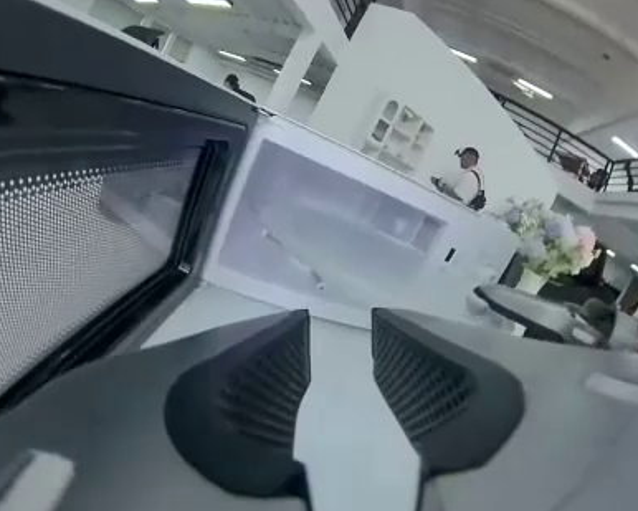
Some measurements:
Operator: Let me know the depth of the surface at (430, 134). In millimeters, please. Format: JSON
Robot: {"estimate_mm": 2695}
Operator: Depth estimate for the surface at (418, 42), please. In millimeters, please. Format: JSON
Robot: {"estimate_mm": 2413}
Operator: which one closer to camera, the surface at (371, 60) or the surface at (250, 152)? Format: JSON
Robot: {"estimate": "surface at (250, 152)"}
